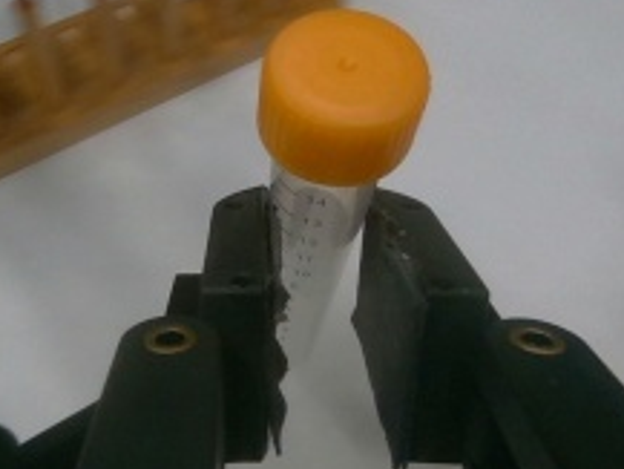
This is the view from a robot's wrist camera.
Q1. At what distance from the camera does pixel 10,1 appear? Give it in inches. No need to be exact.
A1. 13

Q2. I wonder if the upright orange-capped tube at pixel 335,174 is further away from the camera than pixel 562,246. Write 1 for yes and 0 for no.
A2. 0

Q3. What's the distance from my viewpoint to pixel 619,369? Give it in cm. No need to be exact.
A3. 25

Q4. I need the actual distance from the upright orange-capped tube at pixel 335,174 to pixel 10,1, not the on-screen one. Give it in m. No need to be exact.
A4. 0.34

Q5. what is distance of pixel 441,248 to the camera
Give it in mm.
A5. 87

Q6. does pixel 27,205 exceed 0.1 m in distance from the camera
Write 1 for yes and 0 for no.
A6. 1

